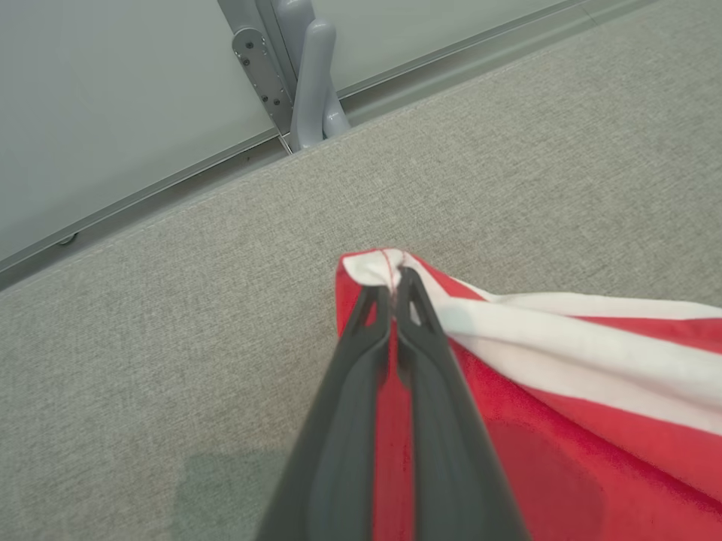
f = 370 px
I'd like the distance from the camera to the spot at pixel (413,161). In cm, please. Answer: About 19.2 cm from the camera.
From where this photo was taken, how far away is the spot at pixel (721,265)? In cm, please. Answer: Its depth is about 15.1 cm.
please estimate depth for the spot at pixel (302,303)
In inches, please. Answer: The depth is 6.6 in.
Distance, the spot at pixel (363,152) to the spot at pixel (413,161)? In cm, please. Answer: Just about 2.8 cm.
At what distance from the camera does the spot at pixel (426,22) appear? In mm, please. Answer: The spot at pixel (426,22) sits about 462 mm away.
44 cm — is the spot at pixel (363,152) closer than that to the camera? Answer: yes
